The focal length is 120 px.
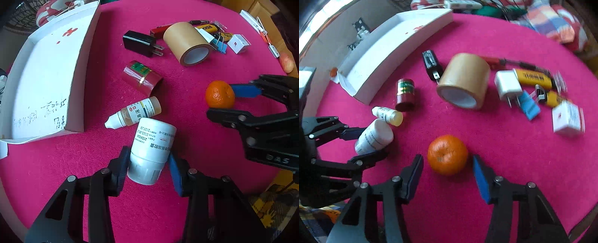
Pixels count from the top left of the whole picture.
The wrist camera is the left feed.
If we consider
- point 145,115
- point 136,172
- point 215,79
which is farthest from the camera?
point 215,79

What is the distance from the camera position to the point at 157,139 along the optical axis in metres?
0.089

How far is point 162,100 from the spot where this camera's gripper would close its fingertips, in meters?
0.062

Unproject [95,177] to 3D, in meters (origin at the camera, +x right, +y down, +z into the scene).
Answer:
(-0.035, 0.037, 0.065)

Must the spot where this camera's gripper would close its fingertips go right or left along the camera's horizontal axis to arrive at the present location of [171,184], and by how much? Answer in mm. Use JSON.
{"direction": "right", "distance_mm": 28}

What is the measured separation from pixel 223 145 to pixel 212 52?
153mm

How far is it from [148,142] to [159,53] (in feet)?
0.389

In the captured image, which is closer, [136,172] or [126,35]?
[136,172]

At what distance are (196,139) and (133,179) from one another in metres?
0.084

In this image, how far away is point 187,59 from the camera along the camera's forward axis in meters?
0.130

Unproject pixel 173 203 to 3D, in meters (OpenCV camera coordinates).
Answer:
(0.033, 0.103, 0.117)

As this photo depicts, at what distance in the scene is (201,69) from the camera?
0.142 m

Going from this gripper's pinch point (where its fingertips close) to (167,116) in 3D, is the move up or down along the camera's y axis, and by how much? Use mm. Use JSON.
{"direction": "up", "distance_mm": 42}

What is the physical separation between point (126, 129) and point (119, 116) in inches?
0.81

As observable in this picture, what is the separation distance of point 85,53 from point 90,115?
0.300ft

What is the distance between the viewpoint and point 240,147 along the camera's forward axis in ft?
0.417

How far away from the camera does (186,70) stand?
0.140m

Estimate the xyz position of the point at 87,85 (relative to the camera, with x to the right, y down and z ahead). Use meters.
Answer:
(-0.080, -0.048, 0.132)

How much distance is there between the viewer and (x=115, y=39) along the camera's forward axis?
145 millimetres

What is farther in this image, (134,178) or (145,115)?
(145,115)

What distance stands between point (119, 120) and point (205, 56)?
143 mm

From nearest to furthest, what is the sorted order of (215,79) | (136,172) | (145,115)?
(136,172) → (145,115) → (215,79)

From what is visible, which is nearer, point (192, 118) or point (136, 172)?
point (136, 172)

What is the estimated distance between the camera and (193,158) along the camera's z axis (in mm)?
125

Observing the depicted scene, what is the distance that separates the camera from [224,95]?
103 mm

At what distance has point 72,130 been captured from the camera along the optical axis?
98mm

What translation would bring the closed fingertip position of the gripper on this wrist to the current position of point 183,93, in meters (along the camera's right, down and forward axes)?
(0.045, -0.071, 0.005)
